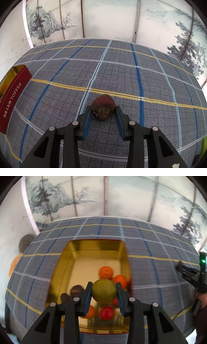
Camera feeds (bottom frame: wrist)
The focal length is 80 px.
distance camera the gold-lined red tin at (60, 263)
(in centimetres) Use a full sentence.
The gold-lined red tin at (60, 263) appears at a camera distance of 19 cm.
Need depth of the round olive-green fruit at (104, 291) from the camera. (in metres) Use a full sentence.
The range from the camera to the round olive-green fruit at (104, 291) is 0.09 m.
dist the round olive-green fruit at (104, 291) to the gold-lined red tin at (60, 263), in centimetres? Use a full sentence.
The straight-line distance between the round olive-green fruit at (104, 291) and the gold-lined red tin at (60, 263) is 15 cm.
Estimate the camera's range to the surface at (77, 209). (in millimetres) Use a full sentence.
The camera sees the surface at (77, 209) at a depth of 857 mm.
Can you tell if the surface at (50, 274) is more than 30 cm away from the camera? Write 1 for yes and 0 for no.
0
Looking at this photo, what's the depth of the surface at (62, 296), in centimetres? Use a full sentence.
From the viewpoint of this photo, the surface at (62, 296) is 14 cm away.
